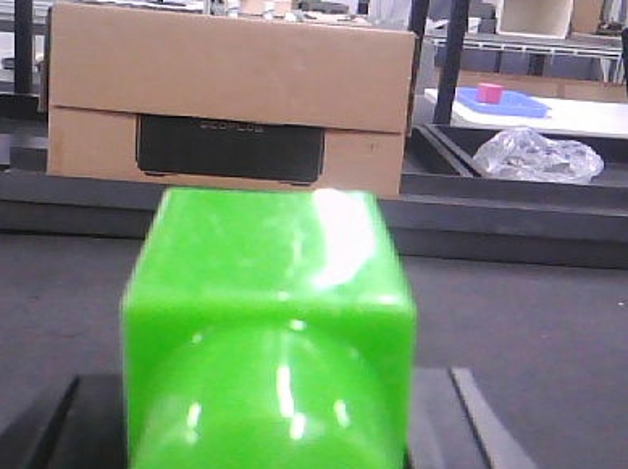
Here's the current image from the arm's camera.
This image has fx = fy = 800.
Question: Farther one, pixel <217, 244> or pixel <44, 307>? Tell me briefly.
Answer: The farther one is pixel <44, 307>.

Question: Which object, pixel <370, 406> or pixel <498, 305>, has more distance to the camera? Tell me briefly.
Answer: Pixel <498, 305> is further away.

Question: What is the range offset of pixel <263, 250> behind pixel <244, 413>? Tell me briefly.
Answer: Pixel <263, 250> sits 2.1 cm further back.

